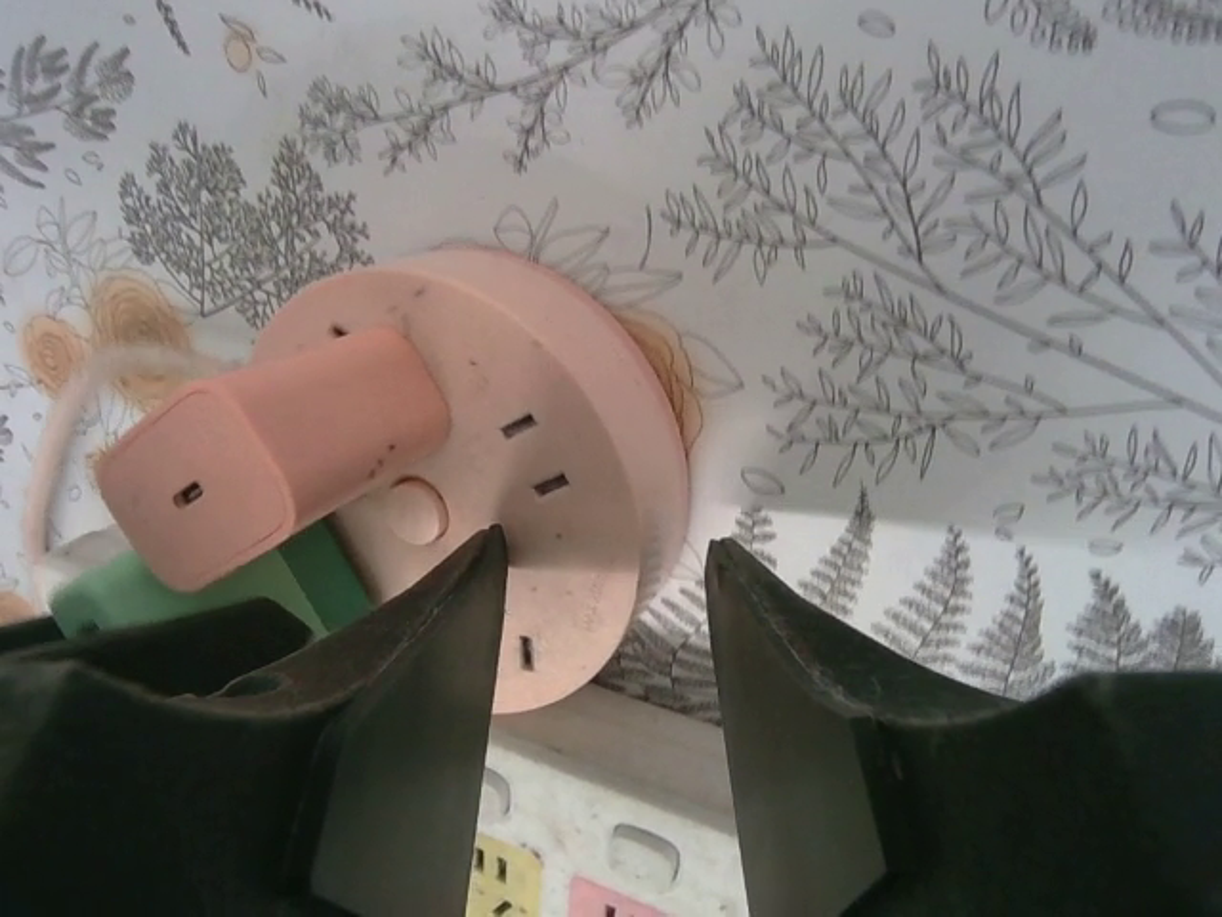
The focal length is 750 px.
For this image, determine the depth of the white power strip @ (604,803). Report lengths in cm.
I'd estimate 16 cm.
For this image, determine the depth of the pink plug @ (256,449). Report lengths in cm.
I'd estimate 11 cm.
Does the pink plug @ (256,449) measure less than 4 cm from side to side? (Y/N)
Y.
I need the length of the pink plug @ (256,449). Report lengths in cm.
It measures roughly 6 cm.
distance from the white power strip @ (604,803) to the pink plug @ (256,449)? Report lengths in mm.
Close to 106 mm.
